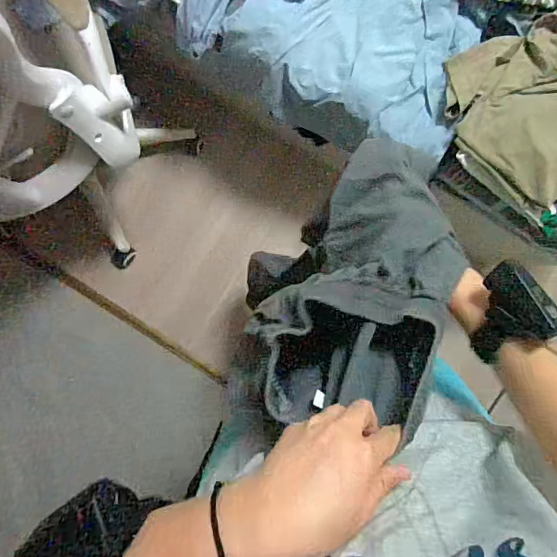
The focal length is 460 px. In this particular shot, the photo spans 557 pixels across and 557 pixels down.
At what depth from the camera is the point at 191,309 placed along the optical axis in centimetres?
140.2

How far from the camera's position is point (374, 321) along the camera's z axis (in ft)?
1.42

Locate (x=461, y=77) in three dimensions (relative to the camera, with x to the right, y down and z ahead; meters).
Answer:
(0.329, -0.361, 0.737)

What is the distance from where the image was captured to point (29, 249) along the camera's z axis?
4.448ft

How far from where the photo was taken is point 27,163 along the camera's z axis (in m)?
0.81

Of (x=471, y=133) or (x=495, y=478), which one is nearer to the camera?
(x=495, y=478)

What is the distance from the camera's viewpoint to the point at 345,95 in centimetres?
80.5

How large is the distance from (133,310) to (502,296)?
1187 millimetres

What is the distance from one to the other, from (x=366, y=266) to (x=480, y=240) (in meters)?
0.56

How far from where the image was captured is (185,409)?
1.40 metres

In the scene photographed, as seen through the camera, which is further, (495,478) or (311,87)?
(311,87)

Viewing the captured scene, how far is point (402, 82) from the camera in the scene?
797mm

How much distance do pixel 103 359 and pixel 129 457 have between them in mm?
279

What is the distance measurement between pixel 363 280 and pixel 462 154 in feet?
1.55

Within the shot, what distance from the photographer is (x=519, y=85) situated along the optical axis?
2.312 feet

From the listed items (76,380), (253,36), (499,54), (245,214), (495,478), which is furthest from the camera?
(76,380)

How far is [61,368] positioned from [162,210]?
1.735 feet

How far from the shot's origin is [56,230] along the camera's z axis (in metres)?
1.35

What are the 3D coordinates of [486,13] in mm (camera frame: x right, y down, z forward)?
(385, -489, 736)

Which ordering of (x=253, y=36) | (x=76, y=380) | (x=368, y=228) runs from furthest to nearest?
(x=76, y=380) > (x=253, y=36) > (x=368, y=228)

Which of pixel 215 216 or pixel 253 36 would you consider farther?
pixel 215 216

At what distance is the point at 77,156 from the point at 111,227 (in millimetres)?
440

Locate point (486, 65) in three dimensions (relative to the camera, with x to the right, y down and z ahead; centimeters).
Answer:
(36.1, -37.0, 70.8)
